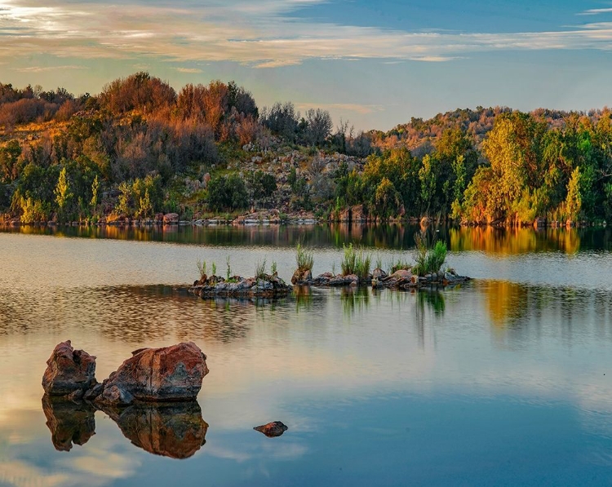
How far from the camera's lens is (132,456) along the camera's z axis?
613 inches

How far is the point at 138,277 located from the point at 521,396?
25.3 meters

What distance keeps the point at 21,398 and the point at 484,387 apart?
10.6 metres

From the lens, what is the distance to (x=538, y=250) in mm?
55156

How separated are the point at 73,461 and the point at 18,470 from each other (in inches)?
39.5

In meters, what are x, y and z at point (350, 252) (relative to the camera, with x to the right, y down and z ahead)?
(2.04, 0.41, 38.44)

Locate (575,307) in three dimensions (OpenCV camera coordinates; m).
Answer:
(10.01, 2.36, 31.16)

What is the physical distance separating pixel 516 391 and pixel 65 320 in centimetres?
1574

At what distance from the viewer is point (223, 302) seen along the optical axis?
32.7 metres

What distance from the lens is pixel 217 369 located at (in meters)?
21.4

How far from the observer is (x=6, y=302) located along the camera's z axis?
3281 centimetres

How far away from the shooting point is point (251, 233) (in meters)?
74.8

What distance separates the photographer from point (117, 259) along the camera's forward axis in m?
49.7

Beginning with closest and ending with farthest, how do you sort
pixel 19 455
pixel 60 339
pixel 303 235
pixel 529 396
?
pixel 19 455 → pixel 529 396 → pixel 60 339 → pixel 303 235

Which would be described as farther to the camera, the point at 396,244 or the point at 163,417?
the point at 396,244

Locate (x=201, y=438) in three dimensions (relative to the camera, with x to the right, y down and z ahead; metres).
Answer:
(-2.05, 3.81, 16.39)

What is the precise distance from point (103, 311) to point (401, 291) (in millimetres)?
12414

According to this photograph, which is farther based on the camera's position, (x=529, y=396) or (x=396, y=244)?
(x=396, y=244)

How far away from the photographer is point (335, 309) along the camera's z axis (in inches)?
1210

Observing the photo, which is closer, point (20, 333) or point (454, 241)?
point (20, 333)

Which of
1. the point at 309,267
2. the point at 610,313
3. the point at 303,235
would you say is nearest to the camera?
the point at 610,313

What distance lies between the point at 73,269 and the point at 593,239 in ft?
132

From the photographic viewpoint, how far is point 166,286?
37031 mm
